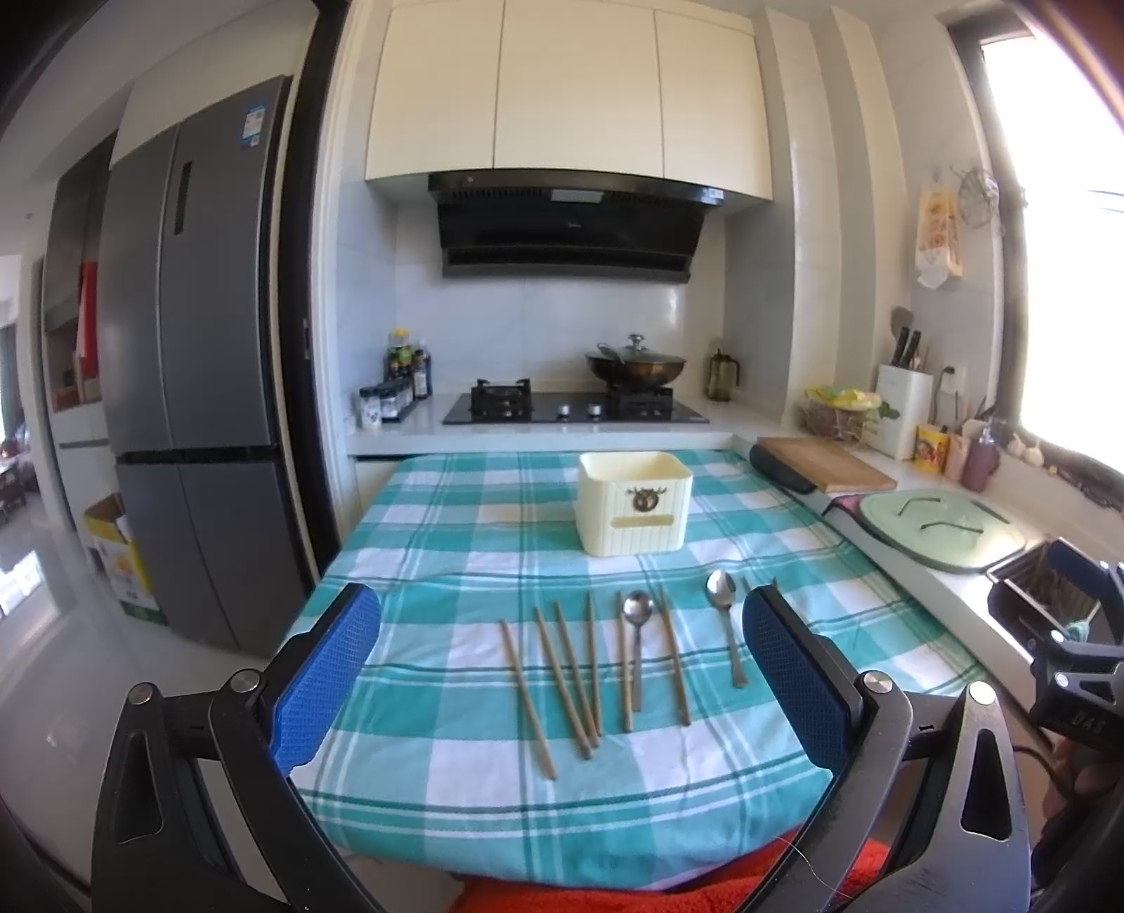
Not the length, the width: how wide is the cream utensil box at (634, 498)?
About 16.6 centimetres, judging by the image.
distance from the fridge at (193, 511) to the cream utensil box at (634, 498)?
It comes to 128.4 centimetres.
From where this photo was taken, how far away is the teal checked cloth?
It's roughly 28.9 centimetres from the lens.
